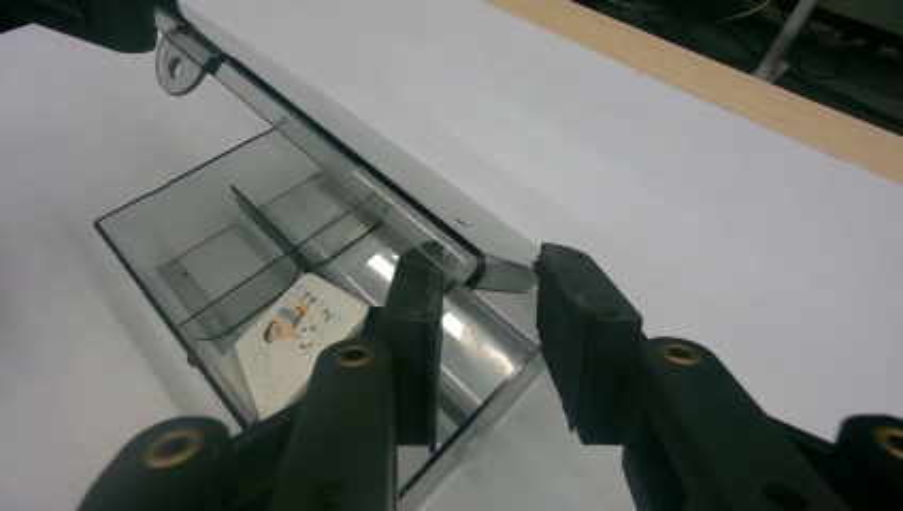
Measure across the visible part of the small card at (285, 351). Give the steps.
Physical span ≈ 5.1 cm
Edge pixels: (250, 387), (344, 293)
Span in pixels = √((344 − 250)² + (387 − 293)²) = 133 px
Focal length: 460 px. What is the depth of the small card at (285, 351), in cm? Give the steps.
Depth = focal length × physical span / span in pixels = 460 × 5.1 / 133 = 17.6 cm
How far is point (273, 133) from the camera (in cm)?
24.5
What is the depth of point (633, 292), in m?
0.242
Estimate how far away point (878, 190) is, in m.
0.286
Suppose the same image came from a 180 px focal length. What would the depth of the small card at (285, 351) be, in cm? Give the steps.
Depth = focal length × physical span / span in pixels = 180 × 5.1 / 133 = 6.9 cm
